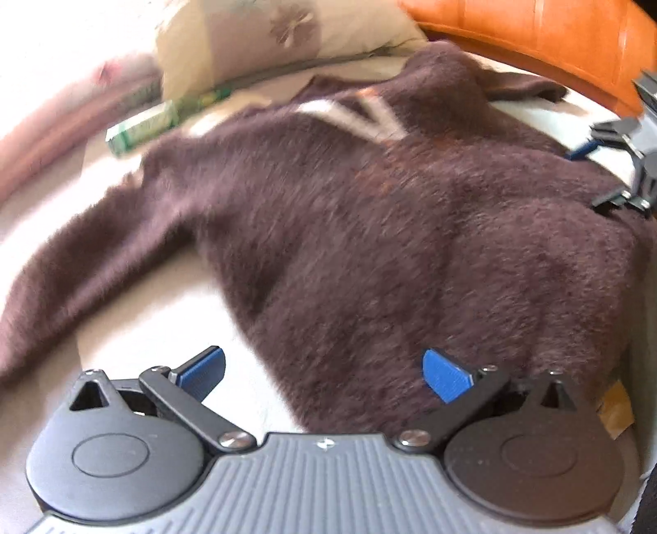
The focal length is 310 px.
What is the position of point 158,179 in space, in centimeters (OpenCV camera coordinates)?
(-17.6, -10.1, 27.7)

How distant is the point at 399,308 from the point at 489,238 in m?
0.08

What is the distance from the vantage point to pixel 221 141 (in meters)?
0.27

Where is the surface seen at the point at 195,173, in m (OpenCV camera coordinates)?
(-0.122, -0.096, 0.259)

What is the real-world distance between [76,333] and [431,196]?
31.3 centimetres

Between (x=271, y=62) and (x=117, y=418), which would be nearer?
(x=117, y=418)

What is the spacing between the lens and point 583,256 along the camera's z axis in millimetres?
168

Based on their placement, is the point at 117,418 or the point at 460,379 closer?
the point at 117,418

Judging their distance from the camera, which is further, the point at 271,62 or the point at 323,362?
the point at 271,62

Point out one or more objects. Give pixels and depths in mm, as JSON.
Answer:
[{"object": "bed", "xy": [156, 329], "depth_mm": 197}, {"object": "brown sweater", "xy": [370, 230], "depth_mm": 199}]

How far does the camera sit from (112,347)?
0.615ft

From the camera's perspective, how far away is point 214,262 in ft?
0.67

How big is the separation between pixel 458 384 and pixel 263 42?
62.6 centimetres

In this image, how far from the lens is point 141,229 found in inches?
9.59

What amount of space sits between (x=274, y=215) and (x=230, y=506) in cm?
19.4

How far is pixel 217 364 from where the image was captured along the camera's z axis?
121 millimetres

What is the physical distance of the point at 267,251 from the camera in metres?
0.20

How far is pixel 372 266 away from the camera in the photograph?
0.613 feet
